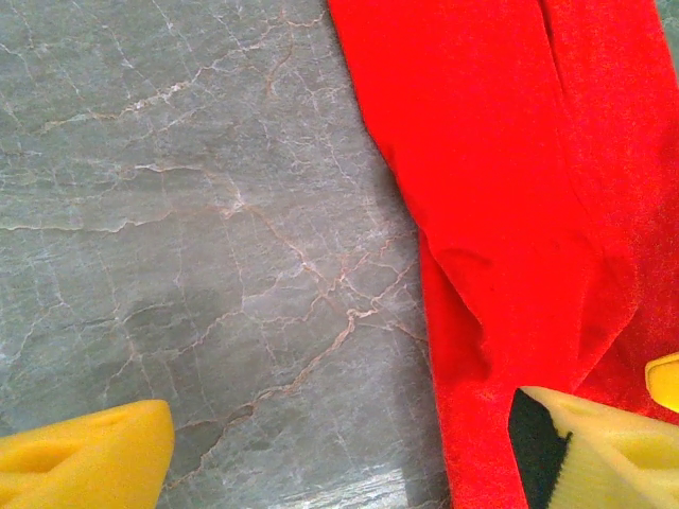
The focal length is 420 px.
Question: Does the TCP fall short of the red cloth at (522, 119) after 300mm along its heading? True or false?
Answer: False.

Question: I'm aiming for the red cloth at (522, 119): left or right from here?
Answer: For the red cloth at (522, 119), it's right.

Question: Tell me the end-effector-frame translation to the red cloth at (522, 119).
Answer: The gripper should go 95mm to the right, 42mm up and 159mm forward.

